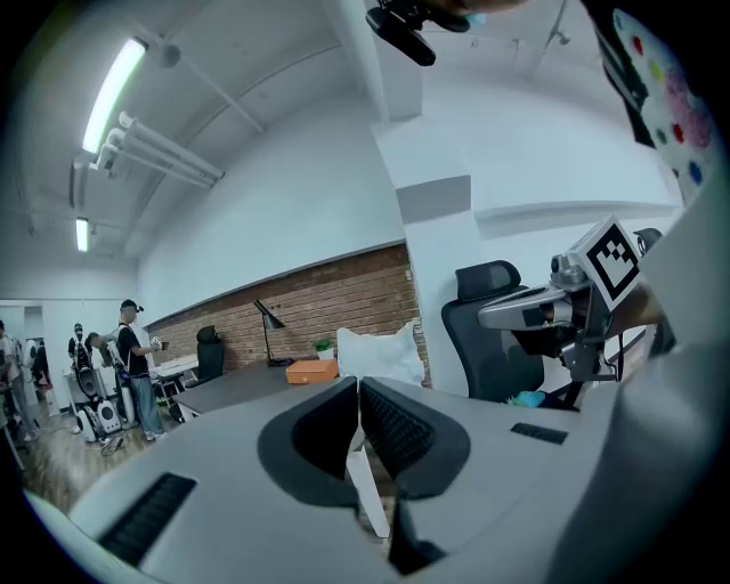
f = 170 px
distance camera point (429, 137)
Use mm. 759 millimetres
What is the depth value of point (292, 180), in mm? 1195 millimetres
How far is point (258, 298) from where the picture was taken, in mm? 1431 millimetres
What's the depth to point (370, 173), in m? 1.058 metres
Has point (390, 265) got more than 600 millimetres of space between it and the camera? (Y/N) Y
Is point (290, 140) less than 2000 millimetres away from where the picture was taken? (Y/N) Y
